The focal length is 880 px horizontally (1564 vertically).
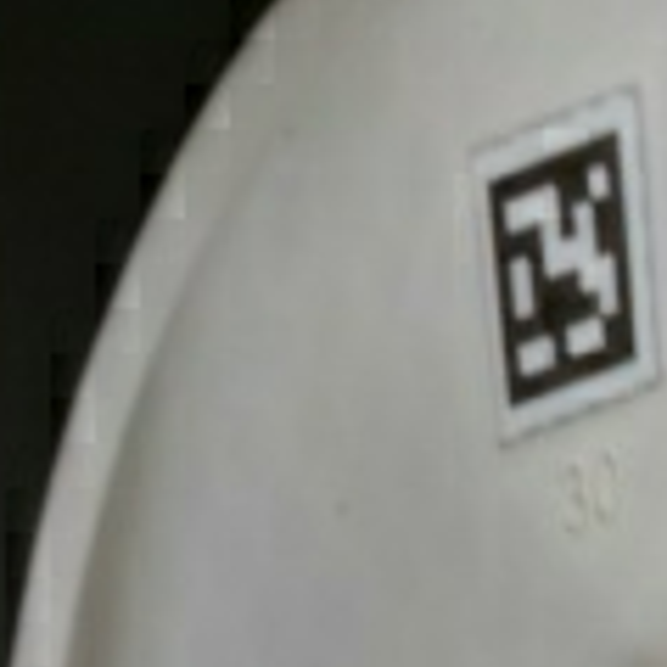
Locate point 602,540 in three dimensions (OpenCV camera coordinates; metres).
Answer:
(0.041, 0.018, 0.138)

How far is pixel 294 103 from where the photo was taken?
128 millimetres

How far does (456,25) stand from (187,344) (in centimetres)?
4.8

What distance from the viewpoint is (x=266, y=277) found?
131 millimetres

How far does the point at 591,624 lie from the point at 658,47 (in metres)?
0.050

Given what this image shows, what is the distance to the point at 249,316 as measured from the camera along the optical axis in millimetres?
131

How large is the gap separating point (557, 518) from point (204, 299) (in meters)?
0.057

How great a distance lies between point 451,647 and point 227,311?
0.148 feet

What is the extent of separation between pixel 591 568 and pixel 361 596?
0.035 m

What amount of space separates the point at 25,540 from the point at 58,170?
3.3cm

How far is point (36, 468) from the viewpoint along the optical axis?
0.135 meters

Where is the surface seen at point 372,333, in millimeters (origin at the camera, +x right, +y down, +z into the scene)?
(6, 0, 133)

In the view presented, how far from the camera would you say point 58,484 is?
0.125m

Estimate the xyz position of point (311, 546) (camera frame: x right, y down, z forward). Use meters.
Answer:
(-0.003, 0.018, 0.134)

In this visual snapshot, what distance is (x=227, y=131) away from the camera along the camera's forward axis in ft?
0.406

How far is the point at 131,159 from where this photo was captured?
0.132 m

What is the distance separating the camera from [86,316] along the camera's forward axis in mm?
133

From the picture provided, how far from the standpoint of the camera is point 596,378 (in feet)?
0.449
